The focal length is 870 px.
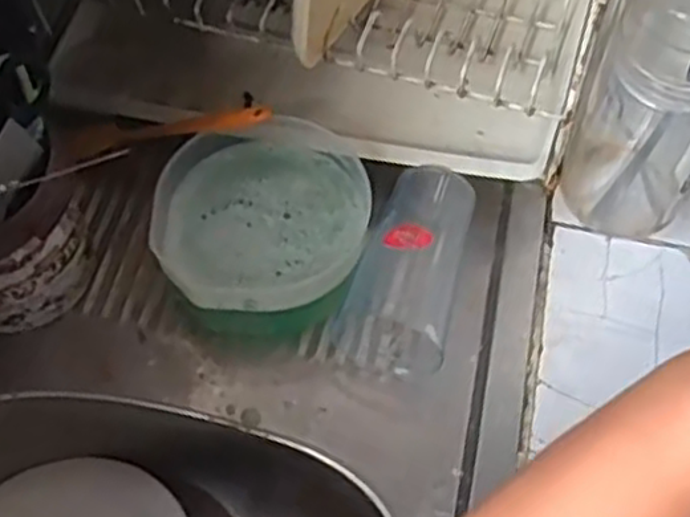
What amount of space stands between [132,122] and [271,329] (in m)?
0.20

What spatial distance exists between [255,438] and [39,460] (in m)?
0.19

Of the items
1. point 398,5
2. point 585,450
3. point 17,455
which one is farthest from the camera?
point 398,5

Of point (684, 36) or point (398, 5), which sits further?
point (398, 5)

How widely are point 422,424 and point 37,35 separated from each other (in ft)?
1.43

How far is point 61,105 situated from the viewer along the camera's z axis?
69.6 centimetres

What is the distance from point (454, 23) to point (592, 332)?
0.943ft

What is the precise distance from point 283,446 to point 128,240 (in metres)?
0.20

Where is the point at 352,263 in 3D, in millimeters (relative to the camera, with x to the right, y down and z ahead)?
(5, 3, 594)

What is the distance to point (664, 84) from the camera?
1.628 ft

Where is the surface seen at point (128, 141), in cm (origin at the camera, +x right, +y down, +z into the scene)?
(-16.6, -9.0, 66.9)

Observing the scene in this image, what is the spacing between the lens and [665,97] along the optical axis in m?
0.50

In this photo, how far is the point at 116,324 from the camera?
62.1cm

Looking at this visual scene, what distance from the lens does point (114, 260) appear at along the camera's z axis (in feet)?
2.12

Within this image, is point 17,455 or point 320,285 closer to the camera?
point 320,285

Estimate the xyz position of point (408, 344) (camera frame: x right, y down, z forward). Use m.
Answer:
(0.044, 0.059, 0.597)

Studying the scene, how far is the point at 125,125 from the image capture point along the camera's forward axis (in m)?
0.68

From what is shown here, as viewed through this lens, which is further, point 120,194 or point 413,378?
point 120,194

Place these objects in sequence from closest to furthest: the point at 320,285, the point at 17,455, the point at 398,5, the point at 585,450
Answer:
the point at 585,450 → the point at 320,285 → the point at 17,455 → the point at 398,5

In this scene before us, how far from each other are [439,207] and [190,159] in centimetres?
18.2

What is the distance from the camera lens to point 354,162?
61.6 cm

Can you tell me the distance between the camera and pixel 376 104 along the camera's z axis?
0.66 metres

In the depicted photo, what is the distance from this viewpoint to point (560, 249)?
63.2 centimetres
